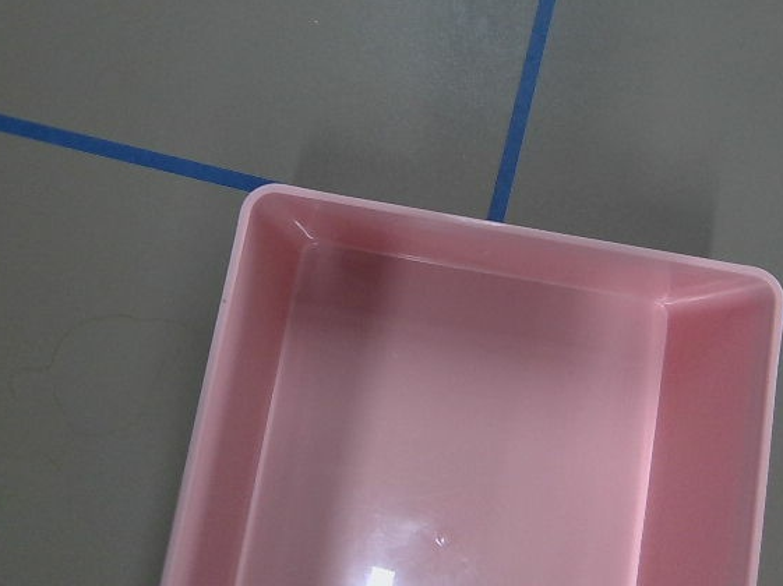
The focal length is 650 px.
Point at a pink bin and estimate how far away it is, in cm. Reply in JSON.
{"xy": [451, 401], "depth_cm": 37.3}
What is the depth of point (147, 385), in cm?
37.2
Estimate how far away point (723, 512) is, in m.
0.297
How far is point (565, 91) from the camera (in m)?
0.402
